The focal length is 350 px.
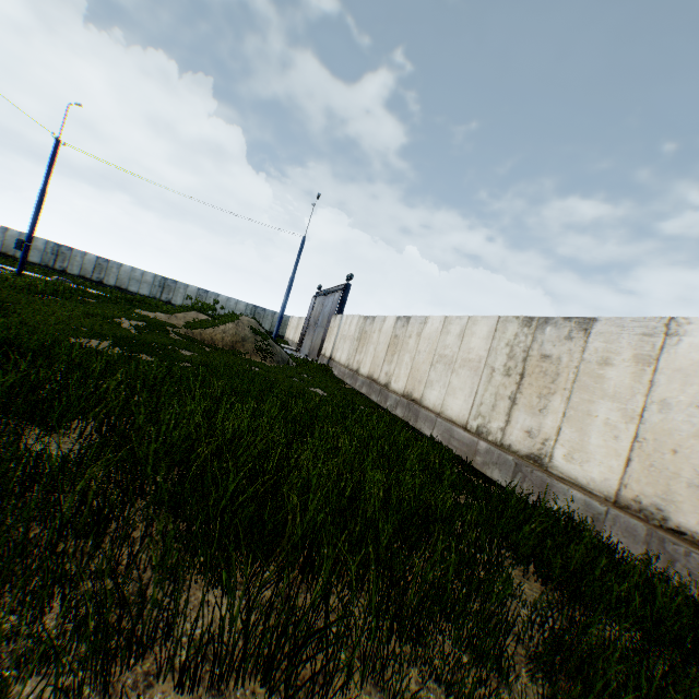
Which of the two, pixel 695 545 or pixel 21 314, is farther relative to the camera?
pixel 21 314

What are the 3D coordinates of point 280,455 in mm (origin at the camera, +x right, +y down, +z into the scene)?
(-905, 1389, 4559)

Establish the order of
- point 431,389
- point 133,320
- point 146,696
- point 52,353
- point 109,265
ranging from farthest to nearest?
point 109,265, point 133,320, point 431,389, point 52,353, point 146,696

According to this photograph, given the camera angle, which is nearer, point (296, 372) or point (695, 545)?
point (695, 545)

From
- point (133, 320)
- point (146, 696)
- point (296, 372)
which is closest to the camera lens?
point (146, 696)

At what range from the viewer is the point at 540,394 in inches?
275

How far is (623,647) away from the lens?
2850 mm

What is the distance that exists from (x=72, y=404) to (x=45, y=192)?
68.4 ft

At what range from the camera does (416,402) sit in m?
11.2

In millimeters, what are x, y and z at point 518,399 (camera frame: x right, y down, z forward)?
(3610, 1063, 7477)

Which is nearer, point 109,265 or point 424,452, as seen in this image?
point 424,452

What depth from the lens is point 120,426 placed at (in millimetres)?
4215

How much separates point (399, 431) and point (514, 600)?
5725 mm

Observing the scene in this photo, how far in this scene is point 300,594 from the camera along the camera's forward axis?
276 cm

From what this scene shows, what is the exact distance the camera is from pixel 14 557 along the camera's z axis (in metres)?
2.05

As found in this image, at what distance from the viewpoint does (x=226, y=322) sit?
56.2 ft

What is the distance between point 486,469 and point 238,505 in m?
6.20

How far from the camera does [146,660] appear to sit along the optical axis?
76.0 inches

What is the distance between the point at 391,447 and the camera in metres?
7.13

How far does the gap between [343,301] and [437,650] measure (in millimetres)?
23175

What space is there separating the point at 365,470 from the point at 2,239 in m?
51.2

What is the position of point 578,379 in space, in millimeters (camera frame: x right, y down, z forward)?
(4148, 544, 6336)

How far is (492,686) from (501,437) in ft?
18.6
